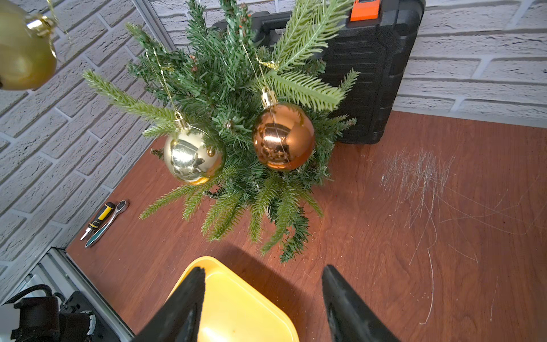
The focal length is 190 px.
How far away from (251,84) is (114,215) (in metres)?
0.63

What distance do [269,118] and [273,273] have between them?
1.138 feet

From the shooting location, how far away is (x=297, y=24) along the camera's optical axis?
0.15 metres

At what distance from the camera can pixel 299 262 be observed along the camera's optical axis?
38.9cm

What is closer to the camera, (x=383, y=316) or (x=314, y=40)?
(x=314, y=40)

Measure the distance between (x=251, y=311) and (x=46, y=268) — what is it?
634 millimetres

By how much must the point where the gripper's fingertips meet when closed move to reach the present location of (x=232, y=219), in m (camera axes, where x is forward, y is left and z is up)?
(0.106, 0.033, 0.001)

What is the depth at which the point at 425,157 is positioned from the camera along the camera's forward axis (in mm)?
426

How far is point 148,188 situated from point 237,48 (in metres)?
0.56

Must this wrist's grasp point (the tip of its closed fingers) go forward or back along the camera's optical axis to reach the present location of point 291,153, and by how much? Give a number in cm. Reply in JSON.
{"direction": "forward", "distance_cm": 3.9}

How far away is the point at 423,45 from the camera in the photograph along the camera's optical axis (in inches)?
16.60

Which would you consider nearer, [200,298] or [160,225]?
[200,298]

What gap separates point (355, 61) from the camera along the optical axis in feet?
1.05

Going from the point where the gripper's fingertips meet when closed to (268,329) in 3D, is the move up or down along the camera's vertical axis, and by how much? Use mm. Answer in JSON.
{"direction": "down", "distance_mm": 222}

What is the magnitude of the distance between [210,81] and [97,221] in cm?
65.3

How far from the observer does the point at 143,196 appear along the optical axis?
588 mm

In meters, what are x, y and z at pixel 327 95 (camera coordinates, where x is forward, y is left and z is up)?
(0.118, -0.039, 0.042)

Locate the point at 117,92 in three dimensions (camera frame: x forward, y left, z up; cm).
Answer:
(16.6, 12.7, 6.1)

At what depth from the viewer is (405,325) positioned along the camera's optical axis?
1.003 ft

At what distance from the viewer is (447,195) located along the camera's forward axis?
37.7cm

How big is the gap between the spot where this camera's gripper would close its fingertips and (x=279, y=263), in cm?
33.2

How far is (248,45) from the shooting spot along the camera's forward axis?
0.16 m

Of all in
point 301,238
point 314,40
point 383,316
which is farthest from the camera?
point 383,316

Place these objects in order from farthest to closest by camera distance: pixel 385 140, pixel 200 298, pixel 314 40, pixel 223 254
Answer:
pixel 385 140
pixel 223 254
pixel 314 40
pixel 200 298

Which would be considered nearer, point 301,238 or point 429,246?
point 301,238

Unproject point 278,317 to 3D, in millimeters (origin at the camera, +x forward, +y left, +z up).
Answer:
(343, -26, -250)

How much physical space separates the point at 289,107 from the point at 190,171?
103mm
